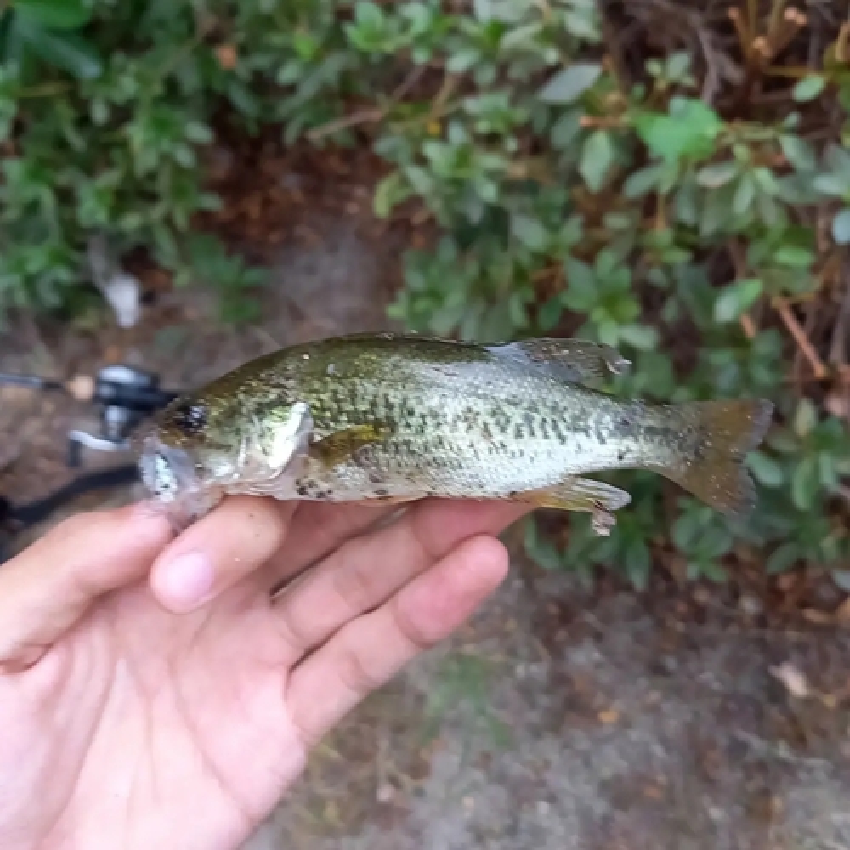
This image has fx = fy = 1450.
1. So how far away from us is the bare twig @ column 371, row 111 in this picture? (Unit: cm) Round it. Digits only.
102
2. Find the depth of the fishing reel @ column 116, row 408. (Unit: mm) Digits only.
1112
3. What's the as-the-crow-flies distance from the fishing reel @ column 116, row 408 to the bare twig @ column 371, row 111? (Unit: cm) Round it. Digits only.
30
